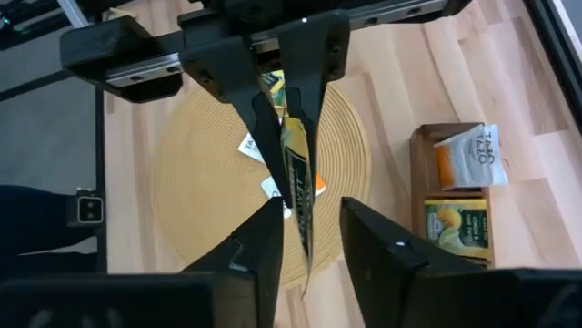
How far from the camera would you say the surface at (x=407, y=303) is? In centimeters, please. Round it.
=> That's 6 cm.
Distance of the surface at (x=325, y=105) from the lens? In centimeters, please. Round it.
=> I'd say 46 cm.
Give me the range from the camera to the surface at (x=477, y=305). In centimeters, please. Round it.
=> It's 4 cm away.
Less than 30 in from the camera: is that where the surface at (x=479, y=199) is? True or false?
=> true
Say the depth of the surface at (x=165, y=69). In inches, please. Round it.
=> Maybe 6 in.
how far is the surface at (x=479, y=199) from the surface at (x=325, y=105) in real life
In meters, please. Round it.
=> Best guess: 0.24 m.
